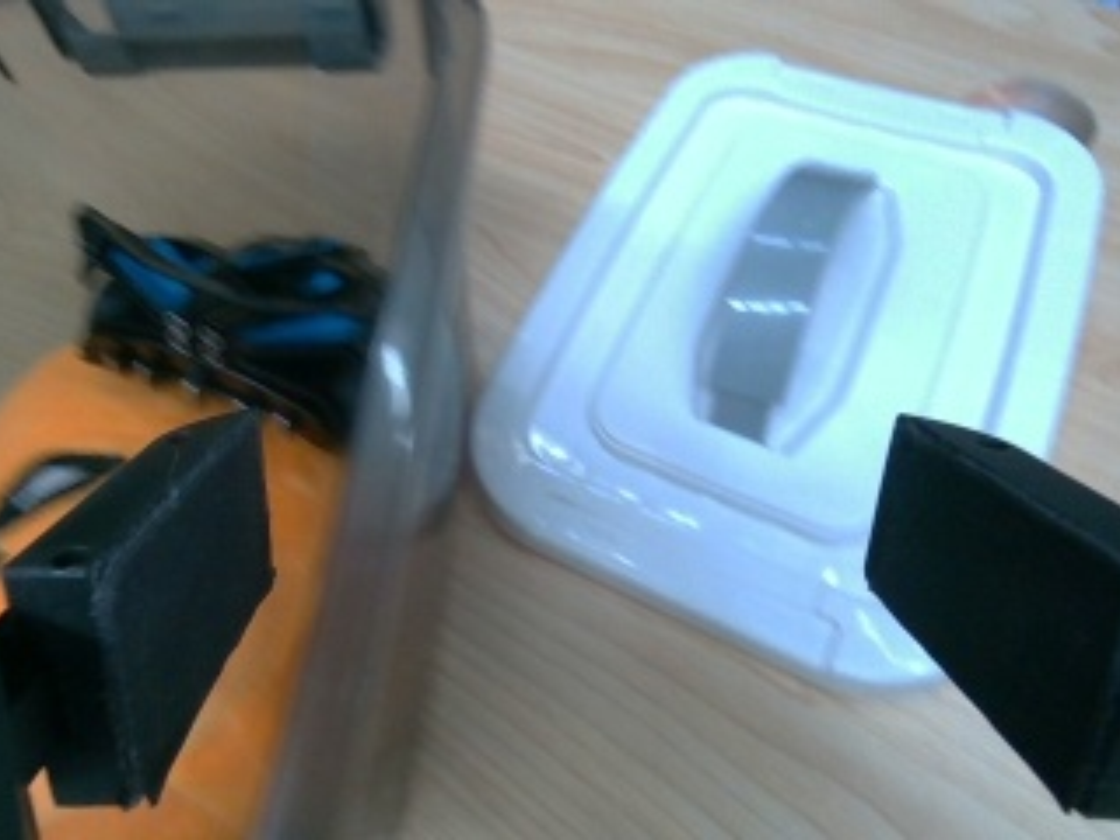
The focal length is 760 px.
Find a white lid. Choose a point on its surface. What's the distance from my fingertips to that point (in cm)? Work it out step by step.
Where the fingertips would meet: at (551, 477), depth ≈ 11.2 cm
White lid: at (712, 516), depth ≈ 24.4 cm
Ahead = object depth − fingertip depth = 24.4 − 11.2 = 13.2 cm
Right of the fingertips ≈ 6.2 cm
Down from the fingertips ≈ 2.2 cm
Total distance = √(ahead² + right² + down²) = √(13.2² + 6.2² + 2.2²) = 14.7 cm
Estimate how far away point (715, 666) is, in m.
0.223
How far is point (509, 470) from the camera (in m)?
0.257
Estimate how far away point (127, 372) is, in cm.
16.0
